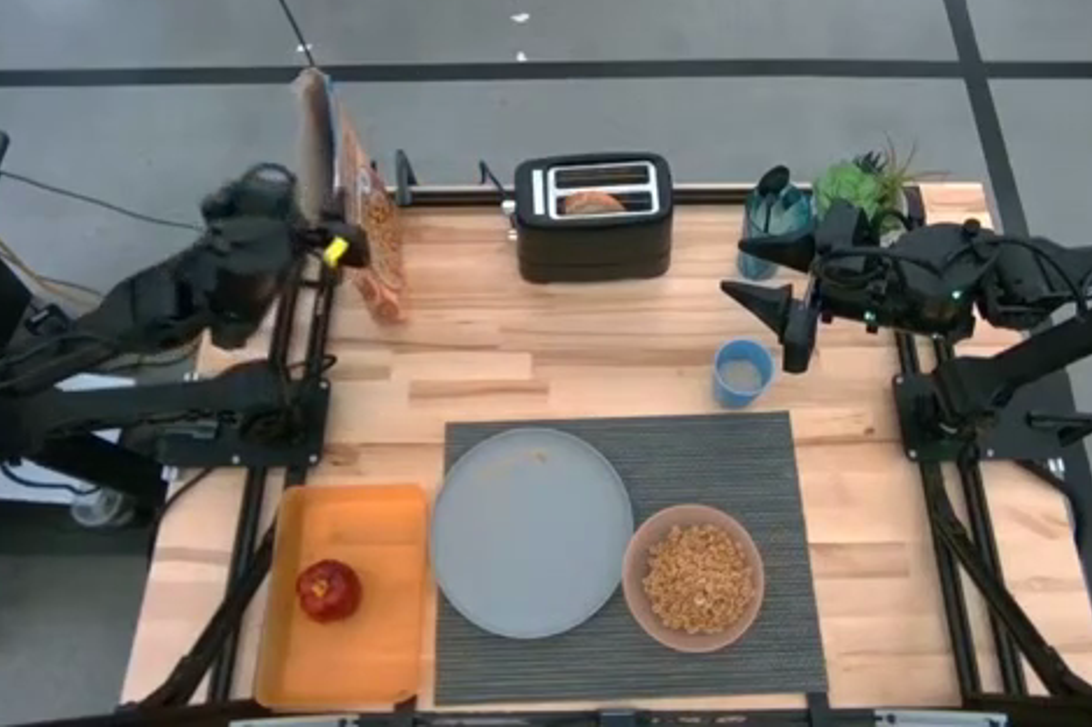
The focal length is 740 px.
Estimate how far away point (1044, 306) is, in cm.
61.4
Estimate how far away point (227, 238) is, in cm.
66.2
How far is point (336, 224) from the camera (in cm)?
77.9
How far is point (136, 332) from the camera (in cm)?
67.5
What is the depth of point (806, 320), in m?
0.63
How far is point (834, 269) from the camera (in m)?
0.61
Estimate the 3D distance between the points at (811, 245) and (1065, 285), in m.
0.21
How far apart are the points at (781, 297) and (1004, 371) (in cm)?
39.3
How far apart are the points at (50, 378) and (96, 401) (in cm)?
11.4
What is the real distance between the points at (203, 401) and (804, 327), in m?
0.70
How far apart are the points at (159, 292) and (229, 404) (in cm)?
24.6
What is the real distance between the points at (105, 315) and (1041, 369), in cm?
98.0
